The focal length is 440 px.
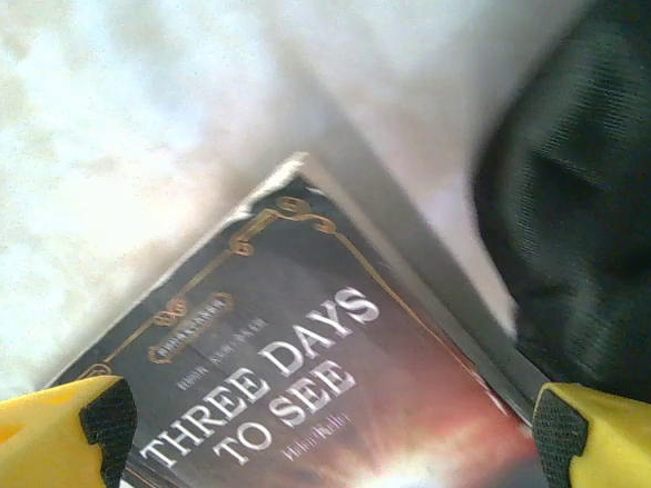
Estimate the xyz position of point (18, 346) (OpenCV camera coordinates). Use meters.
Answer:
(-0.117, 0.039, 0.166)

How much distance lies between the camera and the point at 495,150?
0.472 ft

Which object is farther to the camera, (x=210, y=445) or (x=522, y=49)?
(x=210, y=445)

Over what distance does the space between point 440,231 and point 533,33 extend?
74mm

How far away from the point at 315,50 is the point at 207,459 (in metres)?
0.161

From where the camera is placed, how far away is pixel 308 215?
0.138 meters

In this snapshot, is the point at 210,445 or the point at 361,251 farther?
the point at 210,445

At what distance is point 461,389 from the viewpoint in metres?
0.168

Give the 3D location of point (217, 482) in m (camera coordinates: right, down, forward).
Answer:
(-0.045, 0.099, 0.181)

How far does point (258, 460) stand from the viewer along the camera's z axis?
0.583 feet

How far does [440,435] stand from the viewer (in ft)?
0.572

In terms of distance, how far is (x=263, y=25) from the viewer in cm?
13.9

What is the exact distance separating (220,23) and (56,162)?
7.2 centimetres

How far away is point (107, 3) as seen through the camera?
0.134 meters

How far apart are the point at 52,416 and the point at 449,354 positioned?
0.128m

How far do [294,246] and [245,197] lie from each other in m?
0.028

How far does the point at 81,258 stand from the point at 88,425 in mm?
94

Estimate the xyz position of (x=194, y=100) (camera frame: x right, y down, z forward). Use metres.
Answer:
(-0.043, -0.047, 0.144)

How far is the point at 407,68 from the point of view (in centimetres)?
14.6

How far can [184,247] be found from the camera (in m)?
0.159

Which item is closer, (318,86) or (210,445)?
(318,86)
